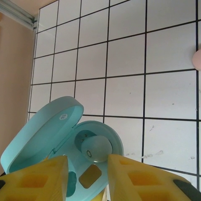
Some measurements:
How far left or right should I steer the arm to line up with the tiles seen at (168, 50) (cm)?
Answer: right 17.9cm
How far forward along the gripper's axis does the tiles seen at (168, 50) sit relative to the gripper's fingertips (cm)?
Answer: roughly 29.9cm
